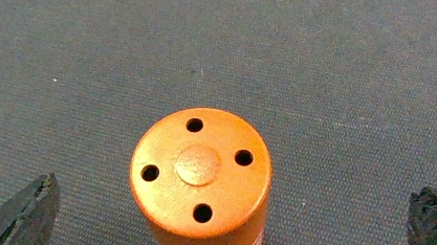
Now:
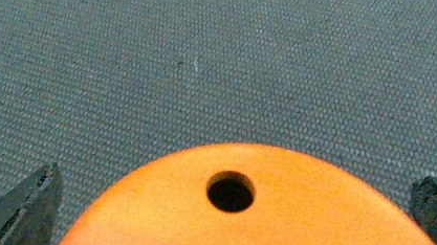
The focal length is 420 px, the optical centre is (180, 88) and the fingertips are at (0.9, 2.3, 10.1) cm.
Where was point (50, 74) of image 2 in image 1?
[115, 81]
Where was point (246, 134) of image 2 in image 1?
[232, 108]
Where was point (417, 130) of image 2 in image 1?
[332, 102]
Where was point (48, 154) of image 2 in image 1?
[118, 123]
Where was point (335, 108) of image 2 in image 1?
[284, 92]
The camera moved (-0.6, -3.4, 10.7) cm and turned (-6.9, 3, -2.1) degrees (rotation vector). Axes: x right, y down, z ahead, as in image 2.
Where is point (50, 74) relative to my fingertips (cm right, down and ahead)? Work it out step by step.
Match in image 1: (115, 81)
Lens distortion: small
Corrected for the turn = (115, 81) rotated by (6.9, -3, 2.1) degrees = (93, 27)
Disparity in y = 27 − 74 = -47 px
Pixels from centre = 27 − 88 = -61 px
Depth = (focal length × move down − pixels from centre × move ahead) ÷ disparity = (420 × (-3.4) − (-61) × 10.7) ÷ (-47) = (-1428 − (-652.7)) ÷ (-47) = -775.3 ÷ (-47) = 16.5 cm
Right of the camera = (x − centre x) × depth ÷ focal length = (50 − 180) × 16.5 ÷ 420 = -5.1 cm
Down from the camera = (y − centre y) × depth ÷ focal length = (74 − 88) × 16.5 ÷ 420 = -0.6 cm
From the fingertips = (right, down, depth) − fingertips = (-5.1, -0.6, 16.5) − (0.9, 2.3, 10.1) = (-6.0, -2.9, 6.4) cm
Between the fingers? no
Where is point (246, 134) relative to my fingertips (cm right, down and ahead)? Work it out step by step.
Match in image 1: (232, 108)
Lens distortion: small
Corrected for the turn = (232, 108) rotated by (6.9, -3, 2.1) degrees = (210, 59)
Disparity in y = 59 − 134 = -75 px
Pixels from centre = 59 − 88 = -29 px
Depth = (focal length × move down − pixels from centre × move ahead) ÷ disparity = (420 × (-3.4) − (-29) × 10.7) ÷ (-75) = (-1428 − (-310.3)) ÷ (-75) = -1117.7 ÷ (-75) = 14.9 cm
Right of the camera = (x − centre x) × depth ÷ focal length = (246 − 180) × 14.9 ÷ 420 = 2.3 cm
Down from the camera = (y − centre y) × depth ÷ focal length = (134 − 88) × 14.9 ÷ 420 = 1.6 cm
From the fingertips = (right, down, depth) − fingertips = (2.3, 1.6, 14.9) − (0.9, 2.3, 10.1) = (1.4, -0.7, 4.8) cm
Between the fingers? no
